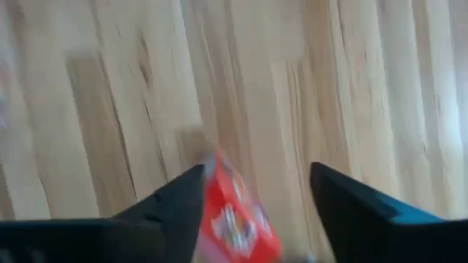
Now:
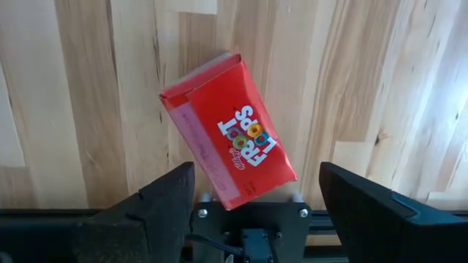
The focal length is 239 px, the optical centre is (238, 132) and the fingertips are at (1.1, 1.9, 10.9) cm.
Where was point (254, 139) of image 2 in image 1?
[240, 230]
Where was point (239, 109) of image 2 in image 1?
[223, 207]
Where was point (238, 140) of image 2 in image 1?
[230, 236]
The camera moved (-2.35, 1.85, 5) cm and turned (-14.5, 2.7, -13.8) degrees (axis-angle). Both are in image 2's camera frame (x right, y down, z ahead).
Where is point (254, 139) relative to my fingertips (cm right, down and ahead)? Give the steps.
Match in image 1: (240, 230)
Lens distortion: small
With the camera's turn undone = (240, 230) rotated by (14.5, -2.7, 13.8) degrees = (214, 162)
Disparity in x = 214 − 254 = -40 px
Pixels from centre = 214 − 238 = -24 px
Depth = (focal length × move right − pixels from centre × move ahead) ÷ disparity = (239 × (-2.35) − (-24) × 5) ÷ (-40) = (-561.65 − (-120)) ÷ (-40) = -441.65 ÷ (-40) = 11.0 cm
Right of the camera = (x − centre x) × depth ÷ focal length = (254 − 238) × 11.0 ÷ 239 = 0.7 cm
Down from the camera = (y − centre y) × depth ÷ focal length = (139 − 132) × 11.0 ÷ 239 = 0.3 cm
Offset = (right, down, depth) − fingertips = (0.7, 0.3, 11.0) − (1.1, 1.9, 10.9) = (-0.4, -1.6, 0.1) cm
Is that point where the fingertips would close? maybe
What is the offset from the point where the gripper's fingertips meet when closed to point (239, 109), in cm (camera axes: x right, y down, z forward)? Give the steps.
Match in image 1: (223, 207)
Lens distortion: small
With the camera's turn undone = (223, 207) rotated by (14.5, -2.7, 13.8) degrees = (203, 138)
Disparity in x = 203 − 239 = -36 px
Pixels from centre = 203 − 238 = -35 px
Depth = (focal length × move right − pixels from centre × move ahead) ÷ disparity = (239 × (-2.35) − (-35) × 5) ÷ (-36) = (-561.65 − (-175)) ÷ (-36) = -386.65 ÷ (-36) = 10.7 cm
Right of the camera = (x − centre x) × depth ÷ focal length = (239 − 238) × 10.7 ÷ 239 = 0.0 cm
Down from the camera = (y − centre y) × depth ÷ focal length = (109 − 132) × 10.7 ÷ 239 = -1.0 cm
Offset = (right, down, depth) − fingertips = (0.0, -1.0, 10.7) − (1.1, 1.9, 10.9) = (-1.1, -2.9, -0.2) cm
Is that point where the fingertips would close? no
